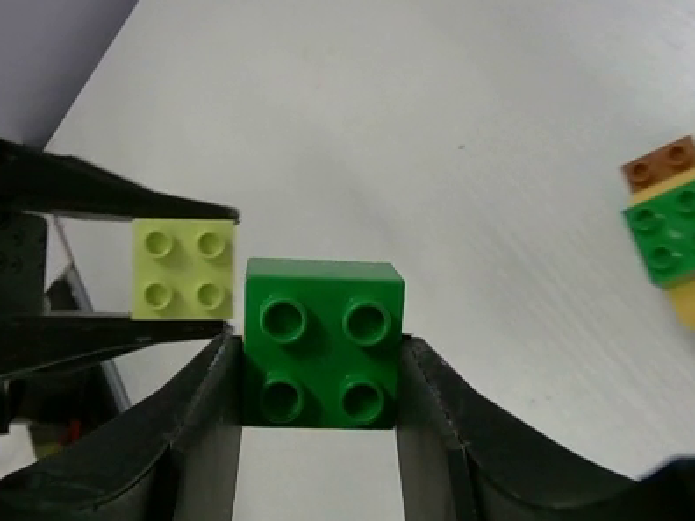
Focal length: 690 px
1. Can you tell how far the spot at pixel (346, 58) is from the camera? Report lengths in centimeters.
Around 45.9 centimetres.
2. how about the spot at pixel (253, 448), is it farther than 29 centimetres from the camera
yes
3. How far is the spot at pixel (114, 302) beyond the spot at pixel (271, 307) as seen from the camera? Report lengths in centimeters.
The gap is 43.3 centimetres.
